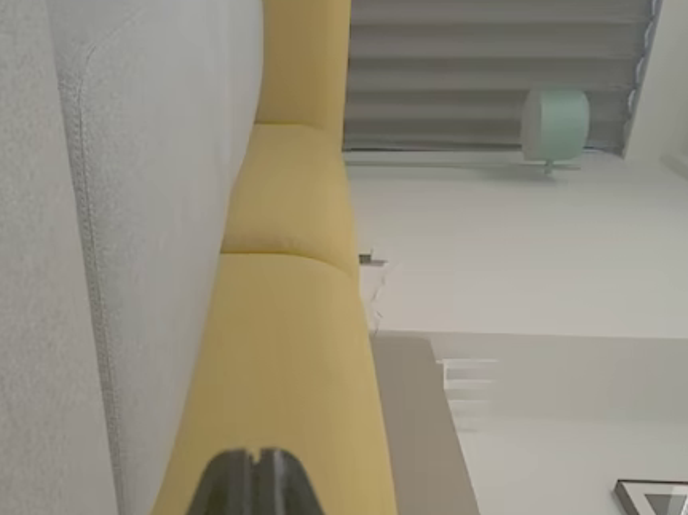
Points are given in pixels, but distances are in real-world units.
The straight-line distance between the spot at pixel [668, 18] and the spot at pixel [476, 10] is 0.82 meters.
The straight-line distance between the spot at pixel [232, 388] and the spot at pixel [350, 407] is 0.19 meters.
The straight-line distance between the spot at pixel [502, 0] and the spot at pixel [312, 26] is 1.29 meters.
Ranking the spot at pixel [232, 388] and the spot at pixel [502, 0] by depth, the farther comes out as the spot at pixel [502, 0].
